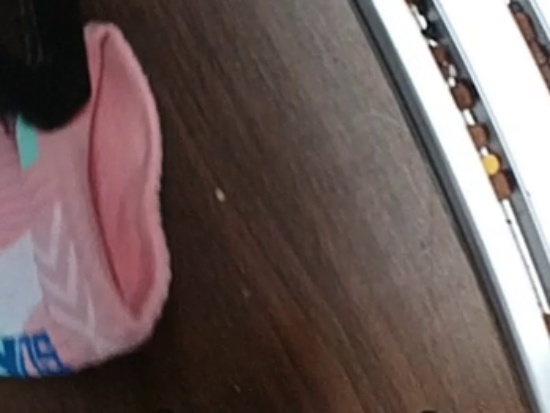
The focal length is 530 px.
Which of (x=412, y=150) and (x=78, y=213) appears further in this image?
(x=412, y=150)

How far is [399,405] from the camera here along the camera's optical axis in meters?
0.147

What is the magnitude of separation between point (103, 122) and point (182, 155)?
0.026 metres

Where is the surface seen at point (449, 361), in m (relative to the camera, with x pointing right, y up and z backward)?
(0.051, -0.046, -0.146)

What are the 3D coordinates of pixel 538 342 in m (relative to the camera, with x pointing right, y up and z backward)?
(0.079, -0.043, -0.145)

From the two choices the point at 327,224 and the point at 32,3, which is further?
the point at 327,224

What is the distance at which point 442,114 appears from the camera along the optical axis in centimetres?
14.5

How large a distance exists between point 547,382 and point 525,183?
0.206 ft

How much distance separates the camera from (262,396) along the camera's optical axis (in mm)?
148

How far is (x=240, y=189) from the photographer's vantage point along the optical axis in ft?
0.484

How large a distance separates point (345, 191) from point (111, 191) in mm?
63

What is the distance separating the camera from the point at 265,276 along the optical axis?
0.148 m

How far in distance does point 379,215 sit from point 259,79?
0.167ft

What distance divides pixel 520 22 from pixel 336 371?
0.118 metres

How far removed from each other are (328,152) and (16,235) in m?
0.092

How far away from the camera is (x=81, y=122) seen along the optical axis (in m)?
0.125

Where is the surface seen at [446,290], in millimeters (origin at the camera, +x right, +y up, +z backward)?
(49, -25, -146)

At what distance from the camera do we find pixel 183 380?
149mm

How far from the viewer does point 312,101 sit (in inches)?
5.77

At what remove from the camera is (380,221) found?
14.6cm
